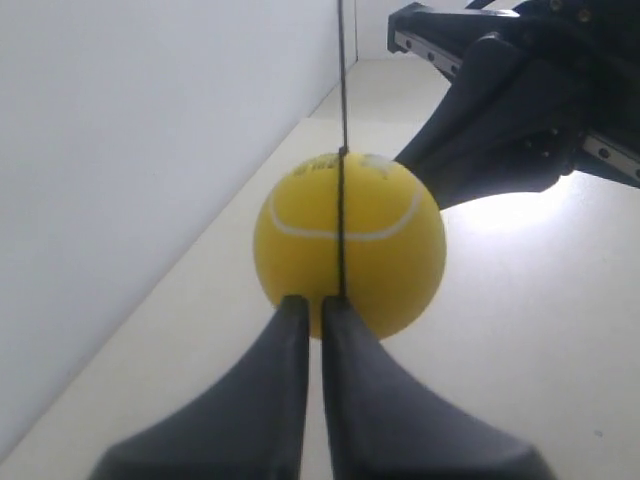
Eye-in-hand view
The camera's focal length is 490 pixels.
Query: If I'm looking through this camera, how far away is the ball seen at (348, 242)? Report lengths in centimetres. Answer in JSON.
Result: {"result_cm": 12.3}
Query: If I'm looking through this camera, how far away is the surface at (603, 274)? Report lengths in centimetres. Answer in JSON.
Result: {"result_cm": 42.4}
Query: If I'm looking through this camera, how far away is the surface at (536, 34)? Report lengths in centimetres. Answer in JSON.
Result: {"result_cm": 16.6}
